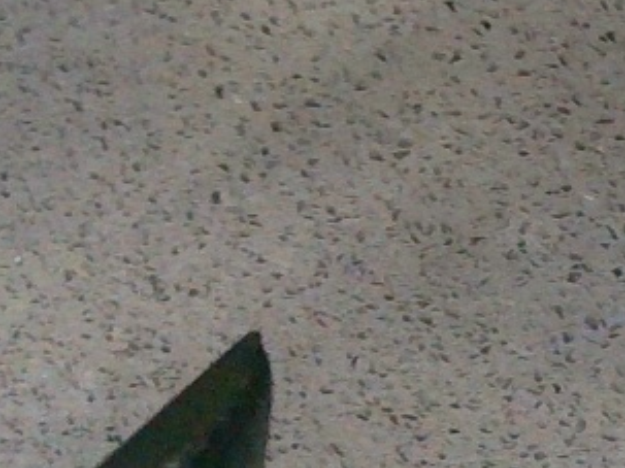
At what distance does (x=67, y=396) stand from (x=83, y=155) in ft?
0.211

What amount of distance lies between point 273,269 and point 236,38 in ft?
0.174

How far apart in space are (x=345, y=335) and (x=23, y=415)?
0.097 metres

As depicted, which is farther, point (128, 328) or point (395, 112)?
point (128, 328)

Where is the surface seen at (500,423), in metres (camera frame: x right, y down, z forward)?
(0.041, 0.042, 0.180)

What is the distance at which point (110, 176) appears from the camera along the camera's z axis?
20.7 cm

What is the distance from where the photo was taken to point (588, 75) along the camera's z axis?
0.154 metres

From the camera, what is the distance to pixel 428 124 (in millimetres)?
172

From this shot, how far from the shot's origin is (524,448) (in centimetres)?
17.8

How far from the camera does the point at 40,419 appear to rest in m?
0.233

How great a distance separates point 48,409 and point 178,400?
6.08 inches

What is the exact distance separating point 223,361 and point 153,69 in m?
0.116

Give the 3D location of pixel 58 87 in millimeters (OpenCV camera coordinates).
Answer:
(-60, -35, 208)

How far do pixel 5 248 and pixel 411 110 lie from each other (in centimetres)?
11.5

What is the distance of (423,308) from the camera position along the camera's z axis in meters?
0.181

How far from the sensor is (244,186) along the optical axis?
19.3 centimetres

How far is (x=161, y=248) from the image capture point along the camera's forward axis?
0.206m

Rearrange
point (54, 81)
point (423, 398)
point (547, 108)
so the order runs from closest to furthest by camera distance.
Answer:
1. point (547, 108)
2. point (423, 398)
3. point (54, 81)

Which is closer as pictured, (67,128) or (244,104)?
(244,104)

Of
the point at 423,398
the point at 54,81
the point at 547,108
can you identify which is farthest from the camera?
the point at 54,81

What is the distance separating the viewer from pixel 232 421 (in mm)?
88

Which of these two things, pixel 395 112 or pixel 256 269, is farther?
pixel 256 269

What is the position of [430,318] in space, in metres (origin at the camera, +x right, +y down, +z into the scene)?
(0.026, 0.019, 0.181)
